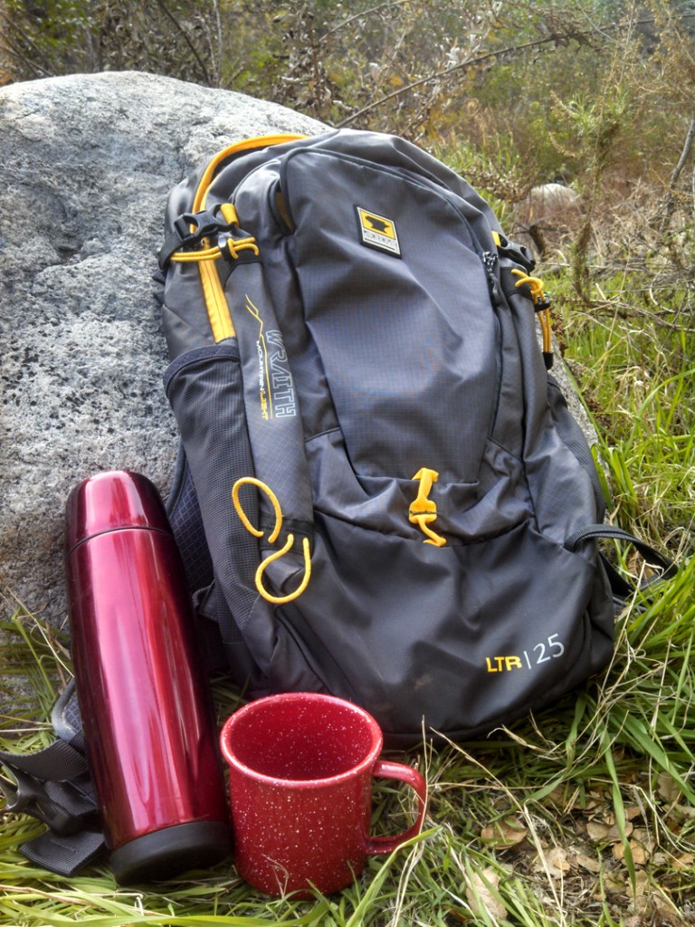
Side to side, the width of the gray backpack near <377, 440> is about 28.3 centimetres.
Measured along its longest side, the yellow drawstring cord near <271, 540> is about 8.7 centimetres.
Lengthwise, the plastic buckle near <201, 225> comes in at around 4.4 centimetres.
